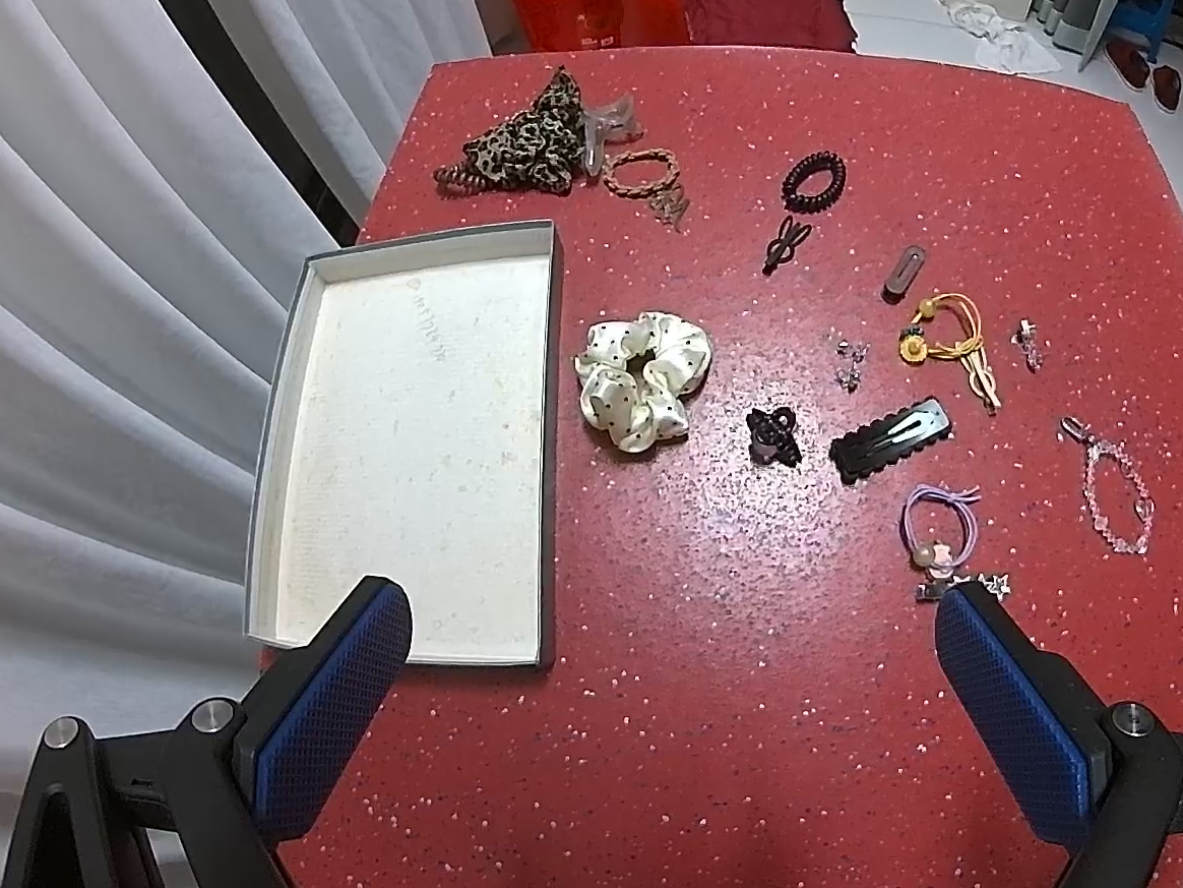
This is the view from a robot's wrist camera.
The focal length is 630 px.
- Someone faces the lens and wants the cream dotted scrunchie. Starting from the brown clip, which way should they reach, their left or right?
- right
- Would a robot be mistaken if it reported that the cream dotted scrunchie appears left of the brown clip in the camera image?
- no
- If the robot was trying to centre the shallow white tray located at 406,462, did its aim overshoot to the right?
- yes
